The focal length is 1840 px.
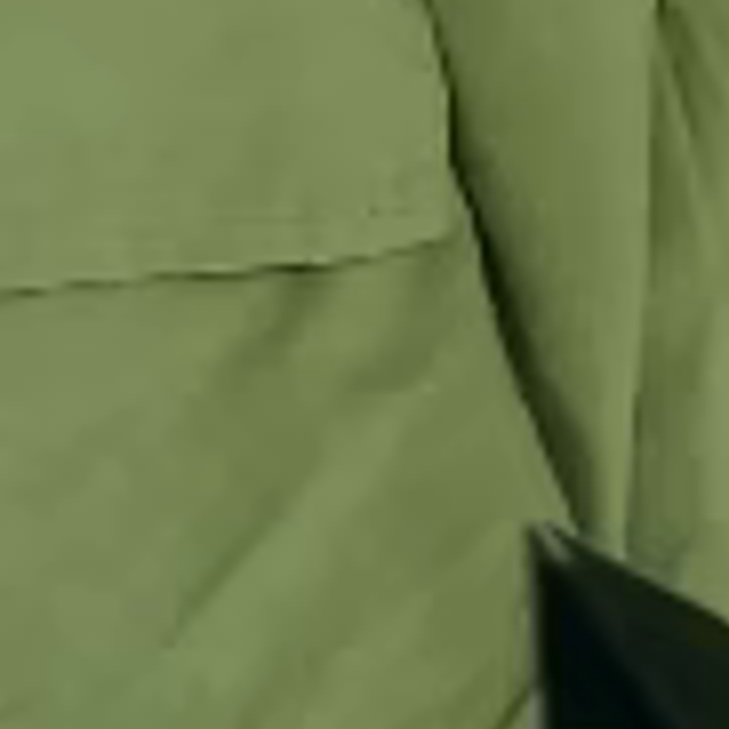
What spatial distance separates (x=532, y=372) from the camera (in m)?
0.351

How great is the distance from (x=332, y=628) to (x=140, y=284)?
0.244 ft

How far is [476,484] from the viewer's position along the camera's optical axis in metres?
0.350

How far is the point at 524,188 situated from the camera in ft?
1.132

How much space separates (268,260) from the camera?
34.2 cm

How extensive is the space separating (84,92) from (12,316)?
0.146 feet

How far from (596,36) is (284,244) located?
0.223ft

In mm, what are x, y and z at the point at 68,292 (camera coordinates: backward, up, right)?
(-343, 14, -56)

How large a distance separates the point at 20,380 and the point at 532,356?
3.81 inches

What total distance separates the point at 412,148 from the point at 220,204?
0.037 meters

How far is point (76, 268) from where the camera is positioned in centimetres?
33.9

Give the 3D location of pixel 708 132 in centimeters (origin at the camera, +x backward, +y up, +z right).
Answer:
(-35.0, 4.3, 6.4)

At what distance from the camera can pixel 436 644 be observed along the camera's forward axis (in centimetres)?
34.8

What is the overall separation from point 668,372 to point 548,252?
0.032m

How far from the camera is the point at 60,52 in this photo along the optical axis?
34.0 centimetres

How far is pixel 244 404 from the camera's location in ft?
1.142

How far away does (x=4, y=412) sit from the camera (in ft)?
1.123

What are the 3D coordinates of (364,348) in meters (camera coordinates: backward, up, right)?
(-0.351, 0.003, 0.000)
